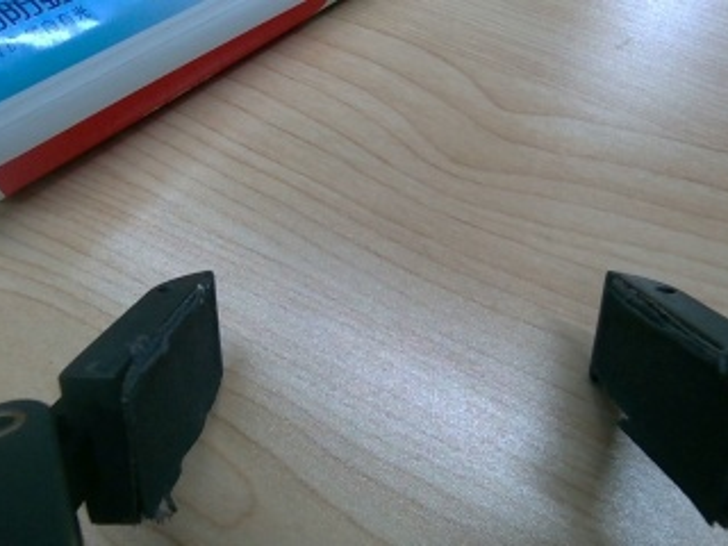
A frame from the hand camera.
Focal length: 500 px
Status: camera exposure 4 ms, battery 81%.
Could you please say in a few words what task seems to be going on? Positioning a gripper over a table
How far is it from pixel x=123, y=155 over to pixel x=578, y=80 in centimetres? 13.2 cm
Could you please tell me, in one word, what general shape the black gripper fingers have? Rectangular
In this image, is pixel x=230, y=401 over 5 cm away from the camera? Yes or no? Yes
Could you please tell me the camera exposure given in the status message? 4 ms
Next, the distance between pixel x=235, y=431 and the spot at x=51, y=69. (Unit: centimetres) 9.0 cm
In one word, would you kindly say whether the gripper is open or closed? Open
